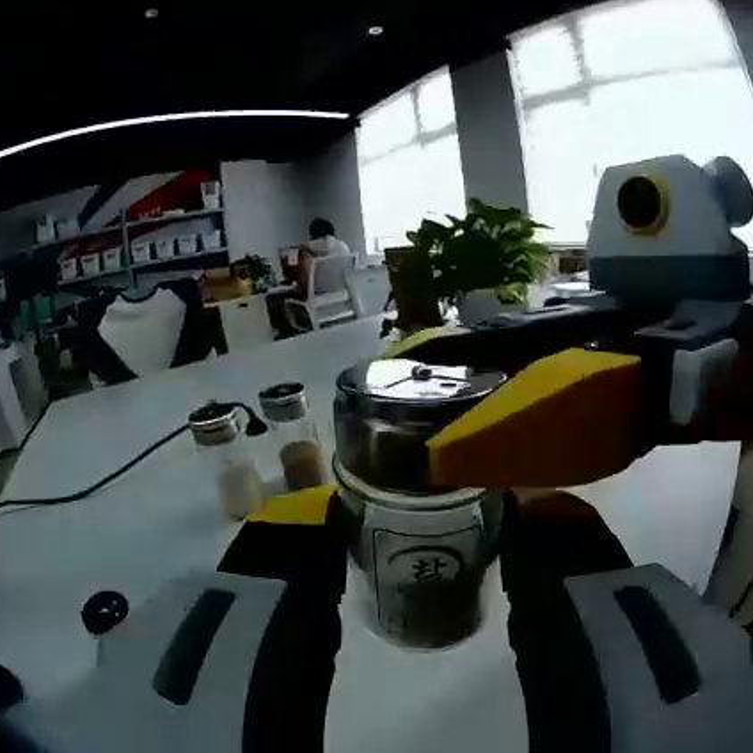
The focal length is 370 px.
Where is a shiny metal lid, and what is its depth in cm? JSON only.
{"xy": [391, 402], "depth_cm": 7.9}
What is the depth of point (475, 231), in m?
0.960
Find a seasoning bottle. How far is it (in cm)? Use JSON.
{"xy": [219, 434], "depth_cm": 31.9}
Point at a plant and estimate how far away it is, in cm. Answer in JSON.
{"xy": [487, 247], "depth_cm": 93.5}
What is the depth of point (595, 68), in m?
1.929
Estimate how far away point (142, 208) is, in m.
3.786
